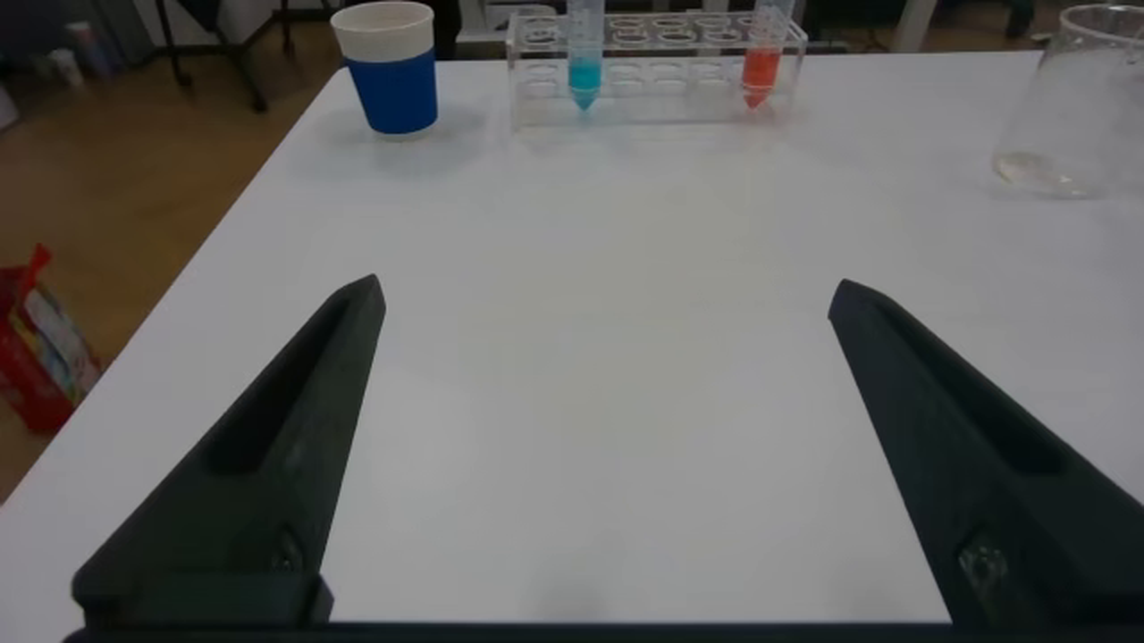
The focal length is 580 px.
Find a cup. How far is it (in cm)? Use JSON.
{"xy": [383, 29], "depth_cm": 41.4}
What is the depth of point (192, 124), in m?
2.178
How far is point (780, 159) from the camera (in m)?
0.451
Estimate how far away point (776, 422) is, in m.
0.272
